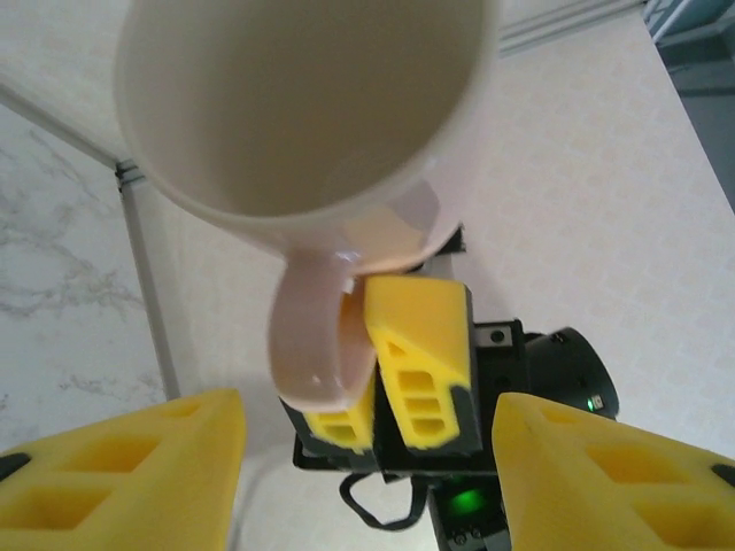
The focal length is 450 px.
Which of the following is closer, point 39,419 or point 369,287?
point 369,287

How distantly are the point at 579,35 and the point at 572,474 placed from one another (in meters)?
0.903

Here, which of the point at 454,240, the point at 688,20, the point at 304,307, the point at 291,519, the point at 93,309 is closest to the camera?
the point at 304,307

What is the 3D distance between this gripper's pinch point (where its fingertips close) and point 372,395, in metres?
0.058

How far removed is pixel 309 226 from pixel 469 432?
0.094 m

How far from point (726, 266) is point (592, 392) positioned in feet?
2.137

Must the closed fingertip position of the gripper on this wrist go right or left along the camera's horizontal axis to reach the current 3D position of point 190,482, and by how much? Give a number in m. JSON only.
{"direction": "left", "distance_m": 0.028}

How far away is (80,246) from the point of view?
22.89 inches

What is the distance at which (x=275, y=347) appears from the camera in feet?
0.299

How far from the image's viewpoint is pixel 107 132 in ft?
2.284

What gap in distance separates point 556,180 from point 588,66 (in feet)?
0.701

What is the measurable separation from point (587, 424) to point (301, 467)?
0.145m

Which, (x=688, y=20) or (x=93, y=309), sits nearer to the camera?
(x=93, y=309)

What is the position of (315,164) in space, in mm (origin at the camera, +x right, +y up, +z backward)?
(-16, 34, -142)

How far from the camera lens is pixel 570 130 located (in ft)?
2.462

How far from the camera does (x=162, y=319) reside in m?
0.763

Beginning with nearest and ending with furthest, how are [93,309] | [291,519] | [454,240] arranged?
[454,240], [93,309], [291,519]

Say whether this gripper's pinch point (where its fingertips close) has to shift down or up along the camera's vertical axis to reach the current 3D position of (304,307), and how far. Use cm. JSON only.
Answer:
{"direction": "up", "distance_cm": 2.3}

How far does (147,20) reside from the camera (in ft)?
0.330

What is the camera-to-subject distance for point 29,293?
1.549ft

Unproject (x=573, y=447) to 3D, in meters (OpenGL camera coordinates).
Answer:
(0.032, -0.026, -0.068)

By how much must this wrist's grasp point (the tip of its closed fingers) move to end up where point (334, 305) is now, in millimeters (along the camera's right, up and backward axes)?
(-7, 23, 2)

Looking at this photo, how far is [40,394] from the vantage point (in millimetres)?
445

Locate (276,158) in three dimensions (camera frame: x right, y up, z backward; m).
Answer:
(-0.027, 0.034, -0.134)

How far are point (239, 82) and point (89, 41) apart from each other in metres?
0.545

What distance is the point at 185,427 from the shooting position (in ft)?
0.239
